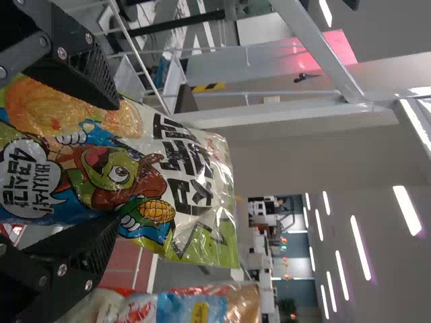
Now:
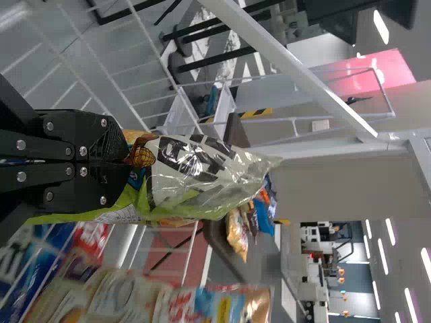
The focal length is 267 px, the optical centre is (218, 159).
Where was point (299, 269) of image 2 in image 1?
[245, 241]
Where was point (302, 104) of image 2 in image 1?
[253, 79]
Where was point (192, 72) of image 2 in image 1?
[137, 39]
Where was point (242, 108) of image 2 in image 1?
[193, 81]
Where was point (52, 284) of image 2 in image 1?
out of view
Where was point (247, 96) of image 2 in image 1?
[198, 69]
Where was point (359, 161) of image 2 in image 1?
[307, 137]
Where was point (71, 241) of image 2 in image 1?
out of view
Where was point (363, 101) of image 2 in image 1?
[311, 78]
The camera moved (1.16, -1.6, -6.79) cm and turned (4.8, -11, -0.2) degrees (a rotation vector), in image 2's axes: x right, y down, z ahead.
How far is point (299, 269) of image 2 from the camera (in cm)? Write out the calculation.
Match in image 1: (245, 241)
Lens distortion: small
Corrected for the turn = (245, 241) rotated by (-4.8, 11, 0.2) degrees = (300, 270)
Parallax in x = 300 - 299 = 1 px, too small to triangulate
Depth by eye ≈ 583.1 cm
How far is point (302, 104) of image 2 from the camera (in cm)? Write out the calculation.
Match in image 1: (253, 79)
Lens distortion: small
Corrected for the turn = (253, 79) rotated by (-4.8, 11, 0.2) degrees = (306, 100)
Parallax in x = 306 - 302 = 4 px, too small to triangulate
Depth by eye ≈ 209.5 cm
